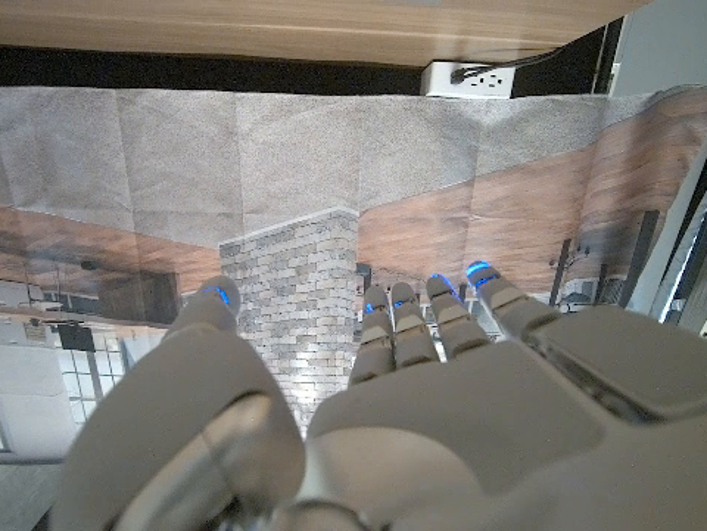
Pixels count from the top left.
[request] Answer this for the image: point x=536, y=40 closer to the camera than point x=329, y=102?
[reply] Yes
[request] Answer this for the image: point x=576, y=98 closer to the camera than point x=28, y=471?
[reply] Yes
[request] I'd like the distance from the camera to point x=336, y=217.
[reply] 634 mm
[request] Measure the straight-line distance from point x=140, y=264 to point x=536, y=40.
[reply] 745 mm
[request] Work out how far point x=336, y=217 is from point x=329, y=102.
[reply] 184 mm
